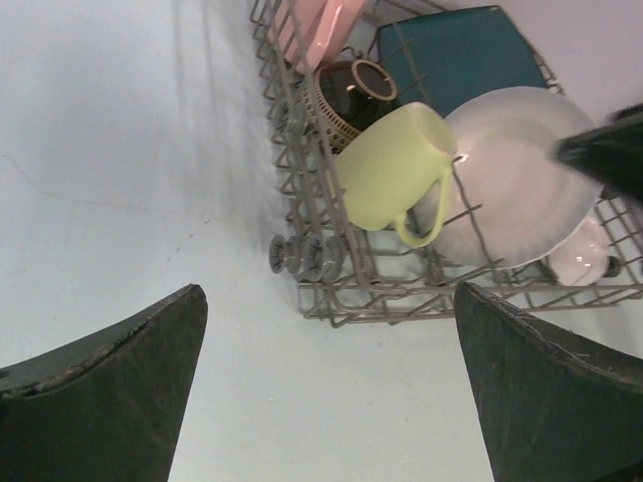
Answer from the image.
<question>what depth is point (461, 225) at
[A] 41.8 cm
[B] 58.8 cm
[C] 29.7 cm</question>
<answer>[A] 41.8 cm</answer>
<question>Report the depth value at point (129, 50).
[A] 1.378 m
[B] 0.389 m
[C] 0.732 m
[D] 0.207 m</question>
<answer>[B] 0.389 m</answer>
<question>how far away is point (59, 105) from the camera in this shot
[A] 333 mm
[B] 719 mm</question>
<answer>[A] 333 mm</answer>
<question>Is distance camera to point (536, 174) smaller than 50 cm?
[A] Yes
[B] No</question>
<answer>[A] Yes</answer>
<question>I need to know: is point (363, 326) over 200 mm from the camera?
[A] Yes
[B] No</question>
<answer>[A] Yes</answer>
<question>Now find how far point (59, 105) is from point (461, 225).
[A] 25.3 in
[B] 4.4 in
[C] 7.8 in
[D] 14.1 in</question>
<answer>[D] 14.1 in</answer>
